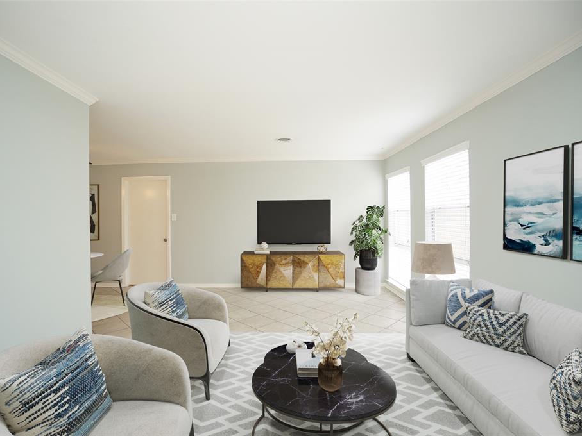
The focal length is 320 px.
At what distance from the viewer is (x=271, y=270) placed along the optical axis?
5.87 meters

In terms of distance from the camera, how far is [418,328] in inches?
110

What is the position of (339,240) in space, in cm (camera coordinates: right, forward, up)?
(93, 631, -43)

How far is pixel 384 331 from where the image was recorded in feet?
12.5

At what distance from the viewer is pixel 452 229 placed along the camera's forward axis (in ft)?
12.7

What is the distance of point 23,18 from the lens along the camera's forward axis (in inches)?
74.4

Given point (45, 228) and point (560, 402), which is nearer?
point (560, 402)

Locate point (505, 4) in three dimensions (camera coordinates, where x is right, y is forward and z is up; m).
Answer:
(1.18, 1.80, 1.17)

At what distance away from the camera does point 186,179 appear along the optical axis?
6344 millimetres

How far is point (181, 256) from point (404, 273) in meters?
4.13

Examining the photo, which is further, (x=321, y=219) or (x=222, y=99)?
(x=321, y=219)

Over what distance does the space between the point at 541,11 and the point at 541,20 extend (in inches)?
4.0

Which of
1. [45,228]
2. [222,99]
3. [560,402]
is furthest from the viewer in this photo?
[222,99]

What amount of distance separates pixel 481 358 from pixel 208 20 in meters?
2.70

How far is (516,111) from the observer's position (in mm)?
2713

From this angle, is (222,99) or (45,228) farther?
(222,99)

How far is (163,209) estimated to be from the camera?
6.52m

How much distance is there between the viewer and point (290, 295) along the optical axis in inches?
221

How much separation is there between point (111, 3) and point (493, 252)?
136 inches

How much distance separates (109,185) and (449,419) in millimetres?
6671

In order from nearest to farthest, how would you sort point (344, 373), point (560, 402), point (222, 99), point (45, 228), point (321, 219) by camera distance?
point (560, 402), point (344, 373), point (45, 228), point (222, 99), point (321, 219)

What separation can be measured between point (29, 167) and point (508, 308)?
3.72m

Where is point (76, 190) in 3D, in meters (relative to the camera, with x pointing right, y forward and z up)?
(-1.94, 2.91, 0.25)
